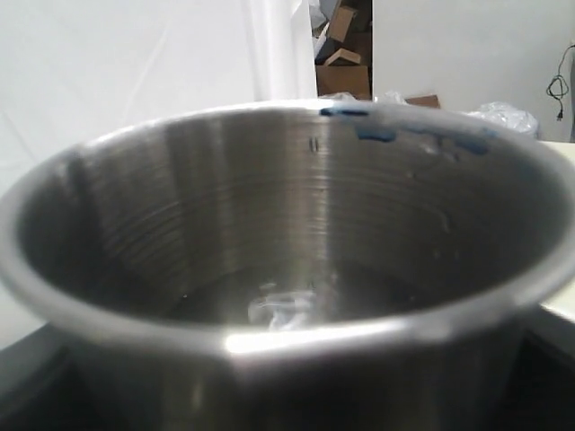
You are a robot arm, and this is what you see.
(1) Compute the depth of the spot at x=552, y=126 in camera coordinates.
Solution: 2.02 m.
(2) Checking: how far is the spot at x=408, y=101 from the spot at x=147, y=34?
Solution: 2.13 m.
(3) quick check: the spot at x=47, y=48 or the spot at x=408, y=101 closer to cam?
Solution: The spot at x=47, y=48.
(4) How far is the spot at x=147, y=34 from me, looking through this camera?
Solution: 0.53 m.
(5) Please compare the spot at x=215, y=83 and the spot at x=438, y=93 and say which is nearer to the camera.
Solution: The spot at x=215, y=83.
(6) Along the viewing direction, how far away is the spot at x=432, y=48?
Solution: 2.44 m.
